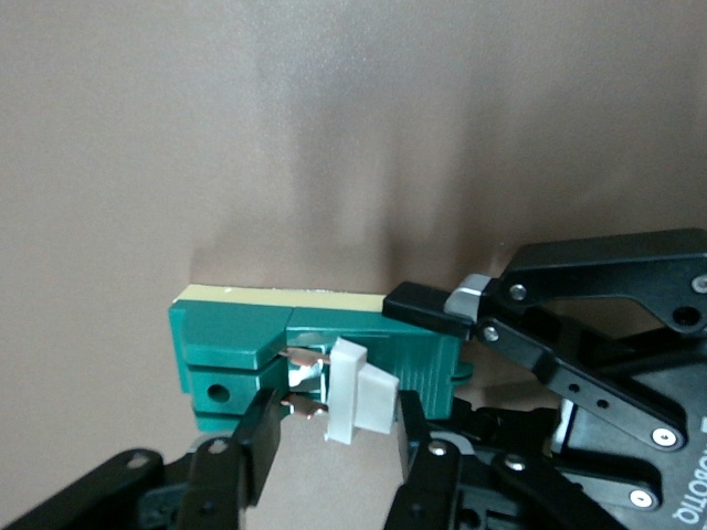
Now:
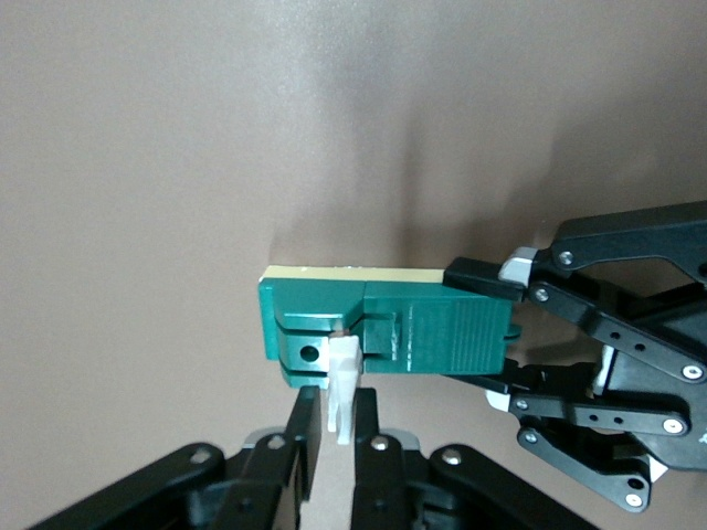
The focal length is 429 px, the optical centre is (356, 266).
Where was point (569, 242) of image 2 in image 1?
[522, 273]
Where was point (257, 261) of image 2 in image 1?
[175, 276]
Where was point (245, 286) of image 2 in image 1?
[165, 306]
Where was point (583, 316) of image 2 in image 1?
[538, 362]
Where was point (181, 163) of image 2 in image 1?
[87, 164]
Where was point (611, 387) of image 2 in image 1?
[571, 444]
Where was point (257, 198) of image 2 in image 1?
[175, 206]
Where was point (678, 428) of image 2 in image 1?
[647, 502]
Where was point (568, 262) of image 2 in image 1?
[520, 297]
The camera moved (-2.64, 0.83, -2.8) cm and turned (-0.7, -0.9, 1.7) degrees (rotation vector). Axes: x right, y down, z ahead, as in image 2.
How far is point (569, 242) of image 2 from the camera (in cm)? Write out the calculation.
Same point in image 1: (522, 273)
Lens distortion: small
Without the rotation = (522, 273) rotated by (0.7, 0.9, -1.7) degrees = (530, 263)
Disparity in x = 530 - 569 = -39 px
Pixels from centre = 530 - 356 = 174 px
Depth = (focal length * move right - pixels from centre * move ahead) / disparity = (429 * (-2.64) - 174 * (-2.8)) / (-39) = (-1132.56 - (-487.2)) / (-39) = -645.36 / (-39) = 16.5 cm
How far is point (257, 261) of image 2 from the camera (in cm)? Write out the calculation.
Same point in image 1: (175, 276)
Lens distortion: small
Without the rotation = (175, 276) rotated by (0.7, 0.9, -1.7) degrees = (183, 276)
Disparity in x = 183 - 257 = -74 px
Pixels from centre = 183 - 356 = -173 px
Depth = (focal length * move right - pixels from centre * move ahead) / disparity = (429 * (-2.64) - (-173) * (-2.8)) / (-74) = (-1132.56 - 484.4) / (-74) = -1616.96 / (-74) = 21.9 cm
